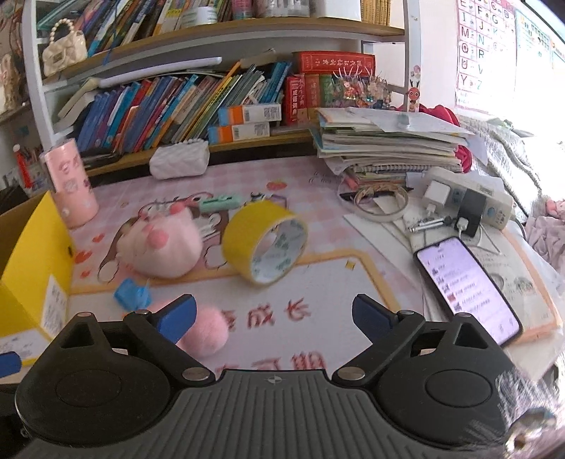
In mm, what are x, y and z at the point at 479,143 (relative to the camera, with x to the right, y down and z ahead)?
(384, -171, 359)

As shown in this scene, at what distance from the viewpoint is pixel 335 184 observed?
0.46 m

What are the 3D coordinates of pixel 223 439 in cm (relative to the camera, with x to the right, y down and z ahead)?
(-0.9, 3.7, 3.6)

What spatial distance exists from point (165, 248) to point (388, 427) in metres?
0.25

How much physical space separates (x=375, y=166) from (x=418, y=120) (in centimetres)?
13.0

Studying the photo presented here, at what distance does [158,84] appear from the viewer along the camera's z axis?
0.52 metres

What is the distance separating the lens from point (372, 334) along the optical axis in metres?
0.11

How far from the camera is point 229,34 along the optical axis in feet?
1.63

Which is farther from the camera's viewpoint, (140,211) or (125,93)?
(125,93)

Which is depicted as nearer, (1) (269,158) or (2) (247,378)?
(2) (247,378)

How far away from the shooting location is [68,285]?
28.2 cm

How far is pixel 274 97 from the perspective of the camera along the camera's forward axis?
0.58 metres

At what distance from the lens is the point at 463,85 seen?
2.479 ft

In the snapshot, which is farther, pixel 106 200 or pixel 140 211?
pixel 106 200

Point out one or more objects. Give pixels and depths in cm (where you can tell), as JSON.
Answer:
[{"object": "phone", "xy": [465, 286], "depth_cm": 22.7}, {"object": "tape roll", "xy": [263, 244]}]

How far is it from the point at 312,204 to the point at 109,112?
0.57 metres

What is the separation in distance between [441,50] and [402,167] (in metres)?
0.78

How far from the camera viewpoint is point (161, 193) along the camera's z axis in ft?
1.58
